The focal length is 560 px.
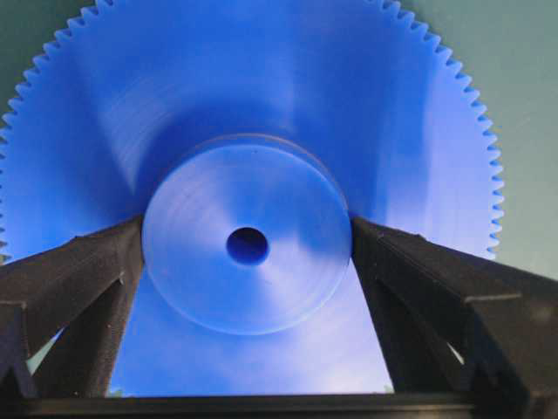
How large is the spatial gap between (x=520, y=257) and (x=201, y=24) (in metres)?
0.137

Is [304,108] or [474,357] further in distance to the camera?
[304,108]

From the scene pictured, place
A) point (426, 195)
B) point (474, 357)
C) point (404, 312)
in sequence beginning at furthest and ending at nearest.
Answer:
1. point (426, 195)
2. point (404, 312)
3. point (474, 357)

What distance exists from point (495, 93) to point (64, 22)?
13.3 centimetres

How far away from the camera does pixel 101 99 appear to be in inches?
6.49

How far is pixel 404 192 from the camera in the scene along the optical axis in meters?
0.178

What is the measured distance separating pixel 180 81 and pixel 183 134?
16 mm

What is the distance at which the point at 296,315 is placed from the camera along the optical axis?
6.75 inches

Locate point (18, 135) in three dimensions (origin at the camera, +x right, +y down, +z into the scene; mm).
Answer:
(-76, -21, 169)

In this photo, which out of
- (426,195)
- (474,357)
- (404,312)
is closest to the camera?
(474,357)

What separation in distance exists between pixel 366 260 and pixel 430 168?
45mm

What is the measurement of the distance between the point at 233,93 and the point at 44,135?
0.194ft

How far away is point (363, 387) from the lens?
0.208 meters

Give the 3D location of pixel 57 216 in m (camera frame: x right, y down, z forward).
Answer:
(-0.068, 0.003, 0.179)

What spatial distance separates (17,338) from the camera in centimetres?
9.0

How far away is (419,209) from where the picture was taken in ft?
0.593

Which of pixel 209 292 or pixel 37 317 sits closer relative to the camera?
pixel 37 317

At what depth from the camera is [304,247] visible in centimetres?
16.4

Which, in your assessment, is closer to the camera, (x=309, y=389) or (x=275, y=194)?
(x=275, y=194)

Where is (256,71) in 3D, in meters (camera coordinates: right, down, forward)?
(-0.004, -0.039, 0.162)

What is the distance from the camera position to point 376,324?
144mm

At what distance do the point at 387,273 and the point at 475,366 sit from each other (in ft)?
0.140

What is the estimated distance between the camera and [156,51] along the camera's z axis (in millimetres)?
160
